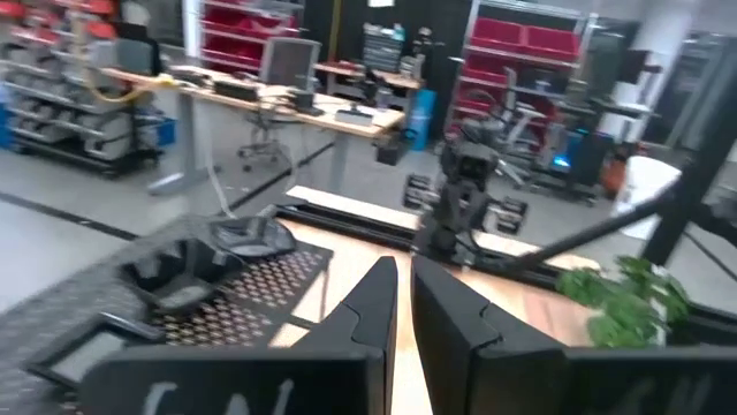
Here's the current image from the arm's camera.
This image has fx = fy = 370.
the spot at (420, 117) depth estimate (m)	4.55
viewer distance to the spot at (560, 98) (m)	3.87
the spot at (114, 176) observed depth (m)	2.70
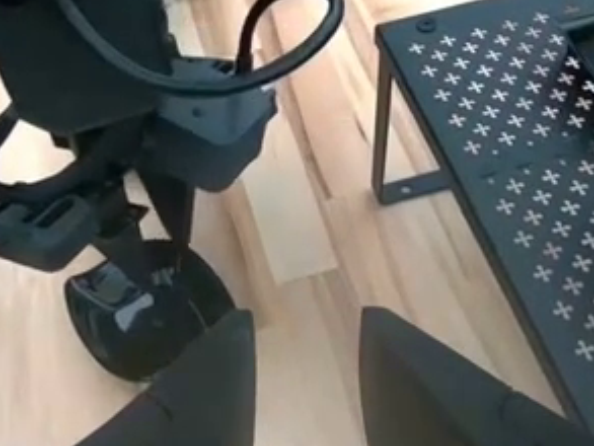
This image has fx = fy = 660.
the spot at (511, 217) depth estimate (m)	0.27
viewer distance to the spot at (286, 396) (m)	0.37
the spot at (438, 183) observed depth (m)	0.44
